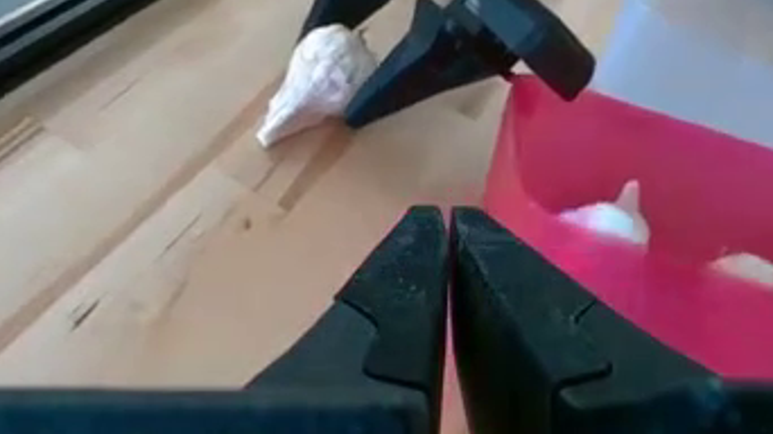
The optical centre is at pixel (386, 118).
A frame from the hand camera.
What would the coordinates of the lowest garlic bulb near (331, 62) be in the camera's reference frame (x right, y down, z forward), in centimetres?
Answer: [-2.5, -2.6, 34.6]
